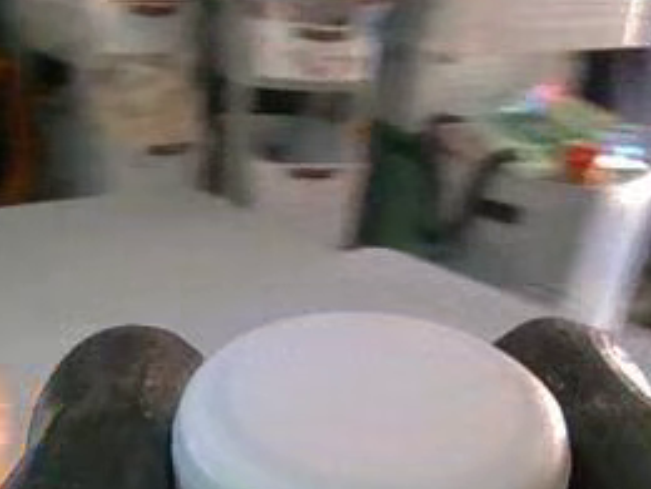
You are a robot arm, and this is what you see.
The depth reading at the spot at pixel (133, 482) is 0.07m.
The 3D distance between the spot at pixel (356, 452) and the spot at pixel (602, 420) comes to 0.02m.
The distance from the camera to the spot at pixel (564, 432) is 0.08m.
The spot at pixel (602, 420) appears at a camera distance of 0.08m.
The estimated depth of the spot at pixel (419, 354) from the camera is 0.08m.
